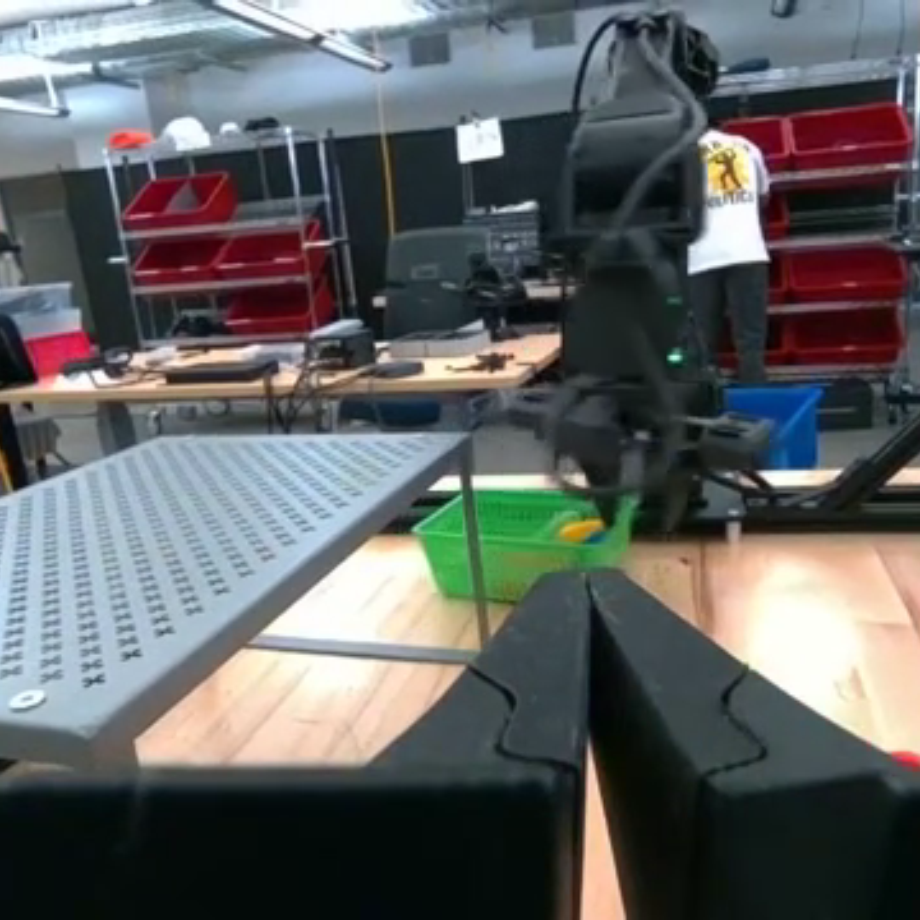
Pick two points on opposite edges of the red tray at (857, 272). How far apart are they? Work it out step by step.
True span ≈ 47.2 cm
Edge pixels: (789, 278), (906, 271)
Span in the image = √((906 - 789)² + (278 - 271)²) = 117 px
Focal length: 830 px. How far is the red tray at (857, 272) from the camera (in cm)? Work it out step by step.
Distance from the camera = focal length × true span / span in the image = 830 × 47.2 / 117 = 334.8 cm
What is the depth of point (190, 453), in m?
0.518
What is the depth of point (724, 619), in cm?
57.6
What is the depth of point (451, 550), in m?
0.636
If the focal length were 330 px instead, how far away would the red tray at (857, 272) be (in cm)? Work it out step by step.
Distance from the camera = focal length × true span / span in the image = 330 × 47.2 / 117 = 133.1 cm
